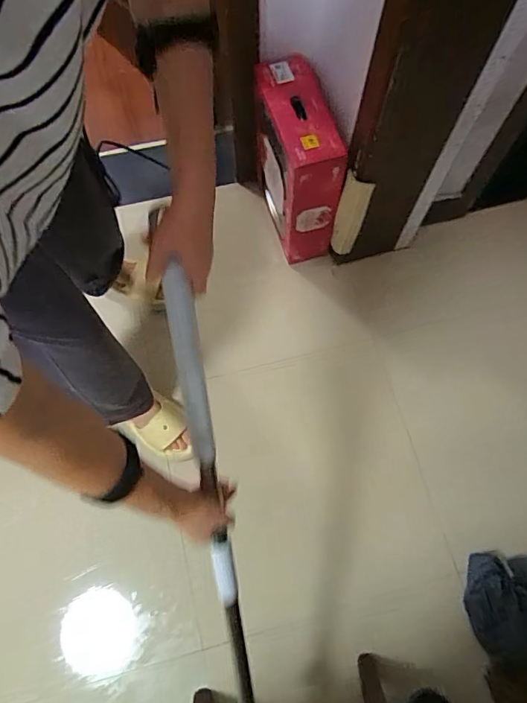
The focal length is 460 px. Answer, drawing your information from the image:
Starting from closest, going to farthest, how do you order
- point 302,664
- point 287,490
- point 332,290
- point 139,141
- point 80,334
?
point 80,334 → point 139,141 → point 302,664 → point 287,490 → point 332,290

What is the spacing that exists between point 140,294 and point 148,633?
847 millimetres

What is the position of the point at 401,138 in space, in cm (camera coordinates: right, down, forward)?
(28.2, -43.5, 94.7)

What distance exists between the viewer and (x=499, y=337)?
1.447m

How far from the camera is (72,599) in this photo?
111.6 centimetres

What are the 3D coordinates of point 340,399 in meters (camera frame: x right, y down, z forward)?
(0.215, 0.134, 1.296)

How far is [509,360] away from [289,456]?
0.734m

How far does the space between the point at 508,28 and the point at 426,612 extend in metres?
1.167

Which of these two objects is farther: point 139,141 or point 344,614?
point 344,614

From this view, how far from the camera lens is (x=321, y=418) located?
4.224 ft

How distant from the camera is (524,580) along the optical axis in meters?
1.074

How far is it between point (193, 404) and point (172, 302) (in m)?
0.130

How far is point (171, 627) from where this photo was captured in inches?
43.50

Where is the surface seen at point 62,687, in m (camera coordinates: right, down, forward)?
(-0.446, 0.744, 1.028)

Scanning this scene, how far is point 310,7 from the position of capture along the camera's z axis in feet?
3.202

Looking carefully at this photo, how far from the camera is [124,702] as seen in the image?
1.056 m

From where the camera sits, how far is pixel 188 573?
1.101 meters

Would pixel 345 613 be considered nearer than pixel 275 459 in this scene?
Yes

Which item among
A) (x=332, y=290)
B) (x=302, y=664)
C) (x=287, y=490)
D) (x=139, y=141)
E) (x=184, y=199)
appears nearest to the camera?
(x=184, y=199)

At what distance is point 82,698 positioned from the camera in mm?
1034

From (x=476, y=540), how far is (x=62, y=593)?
1.009 metres

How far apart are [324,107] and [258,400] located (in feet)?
2.461

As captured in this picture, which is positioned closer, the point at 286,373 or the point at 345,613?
the point at 345,613
